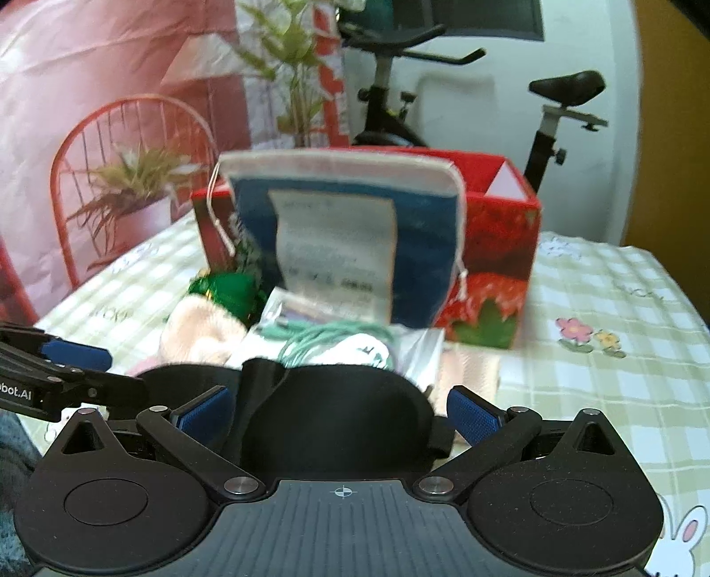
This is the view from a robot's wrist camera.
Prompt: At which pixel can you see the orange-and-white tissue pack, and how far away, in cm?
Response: I don't see an orange-and-white tissue pack.

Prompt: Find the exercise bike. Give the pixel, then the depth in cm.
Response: (550,116), 67 cm

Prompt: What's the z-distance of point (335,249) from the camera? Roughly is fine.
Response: About 23 cm.

